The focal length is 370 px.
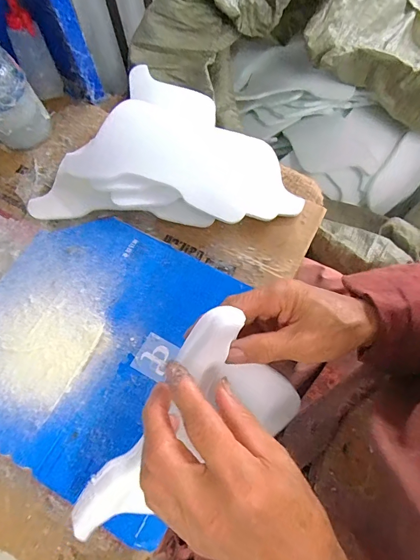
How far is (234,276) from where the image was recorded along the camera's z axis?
0.469m

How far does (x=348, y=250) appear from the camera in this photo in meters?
0.609

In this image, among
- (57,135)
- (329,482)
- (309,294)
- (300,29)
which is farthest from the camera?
(300,29)

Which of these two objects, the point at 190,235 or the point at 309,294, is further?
the point at 190,235

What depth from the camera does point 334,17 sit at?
63.0 cm

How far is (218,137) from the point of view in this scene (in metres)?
0.530

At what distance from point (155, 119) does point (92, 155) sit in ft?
0.340

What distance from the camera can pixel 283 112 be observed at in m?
0.790

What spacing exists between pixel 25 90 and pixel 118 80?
0.372 metres

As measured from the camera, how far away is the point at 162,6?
59.1cm

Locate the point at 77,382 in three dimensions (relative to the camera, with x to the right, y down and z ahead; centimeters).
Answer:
(-15.2, 11.8, 43.1)

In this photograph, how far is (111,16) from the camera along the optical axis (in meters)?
0.696

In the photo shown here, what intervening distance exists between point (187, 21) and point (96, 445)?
64.2cm

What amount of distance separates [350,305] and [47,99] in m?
0.545

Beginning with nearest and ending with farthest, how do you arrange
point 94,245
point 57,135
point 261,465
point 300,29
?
point 261,465 < point 94,245 < point 57,135 < point 300,29

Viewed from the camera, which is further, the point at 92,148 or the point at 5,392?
the point at 92,148

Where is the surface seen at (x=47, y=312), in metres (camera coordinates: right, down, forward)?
(-0.199, 0.039, 0.458)

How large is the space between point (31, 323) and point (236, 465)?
13.35 inches

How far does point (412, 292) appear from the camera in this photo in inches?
12.28

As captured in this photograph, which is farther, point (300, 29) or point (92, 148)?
point (300, 29)

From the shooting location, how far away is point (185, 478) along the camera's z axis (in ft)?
0.708

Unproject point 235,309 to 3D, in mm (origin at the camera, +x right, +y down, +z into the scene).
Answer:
(19, 23, 287)

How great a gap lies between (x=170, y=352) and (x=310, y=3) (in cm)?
64.9
